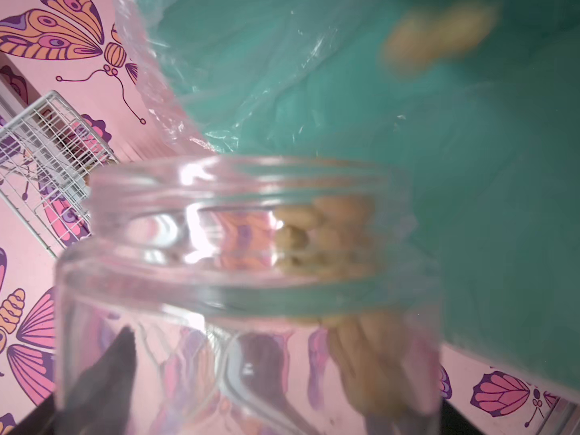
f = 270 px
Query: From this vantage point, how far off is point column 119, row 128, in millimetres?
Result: 386 millimetres
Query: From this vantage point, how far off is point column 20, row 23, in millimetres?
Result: 342 millimetres
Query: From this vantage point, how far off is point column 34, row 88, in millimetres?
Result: 347 millimetres
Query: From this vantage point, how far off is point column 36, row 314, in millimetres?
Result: 337 millimetres
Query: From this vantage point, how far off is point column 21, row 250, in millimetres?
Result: 332 millimetres
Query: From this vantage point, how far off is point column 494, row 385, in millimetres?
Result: 523 millimetres
